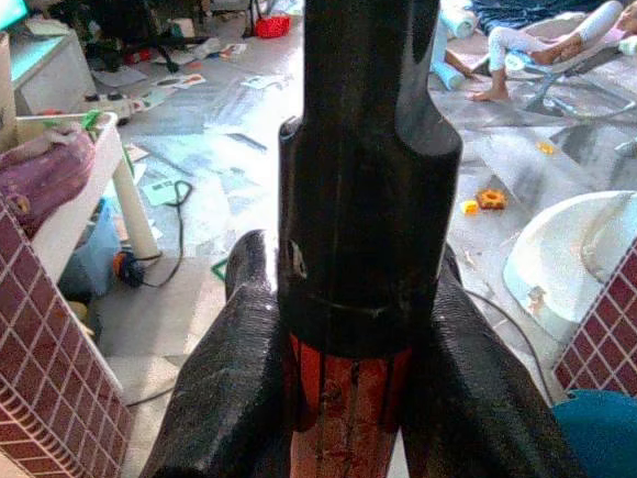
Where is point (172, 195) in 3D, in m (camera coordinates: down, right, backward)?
(-0.137, -0.456, -1.396)

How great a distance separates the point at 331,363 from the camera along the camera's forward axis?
0.206 ft

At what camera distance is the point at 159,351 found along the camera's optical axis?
969mm

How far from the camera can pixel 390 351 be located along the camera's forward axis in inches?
2.47

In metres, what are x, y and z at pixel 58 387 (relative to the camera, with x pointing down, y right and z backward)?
(0.207, -0.363, -0.612)

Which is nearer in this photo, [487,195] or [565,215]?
[565,215]

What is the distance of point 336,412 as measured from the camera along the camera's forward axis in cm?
6.9

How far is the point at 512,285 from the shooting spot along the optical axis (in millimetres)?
1076

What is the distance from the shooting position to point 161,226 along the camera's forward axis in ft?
4.20

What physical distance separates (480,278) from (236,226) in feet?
2.21

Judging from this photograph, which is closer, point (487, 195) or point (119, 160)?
point (119, 160)

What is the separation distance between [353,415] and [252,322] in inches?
0.83

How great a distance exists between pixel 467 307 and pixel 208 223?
126.7 cm

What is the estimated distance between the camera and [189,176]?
4.845ft

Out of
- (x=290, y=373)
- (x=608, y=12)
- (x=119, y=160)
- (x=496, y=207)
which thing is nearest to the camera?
(x=290, y=373)

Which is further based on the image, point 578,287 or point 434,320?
point 578,287

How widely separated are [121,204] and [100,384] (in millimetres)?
465

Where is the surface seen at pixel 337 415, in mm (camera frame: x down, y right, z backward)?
(27, 3, -69)

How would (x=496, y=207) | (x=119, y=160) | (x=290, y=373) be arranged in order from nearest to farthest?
1. (x=290, y=373)
2. (x=119, y=160)
3. (x=496, y=207)

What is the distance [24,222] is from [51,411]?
0.29 meters

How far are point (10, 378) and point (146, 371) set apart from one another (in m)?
0.43

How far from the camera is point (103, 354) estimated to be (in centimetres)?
96.3

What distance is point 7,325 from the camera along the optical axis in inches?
20.24
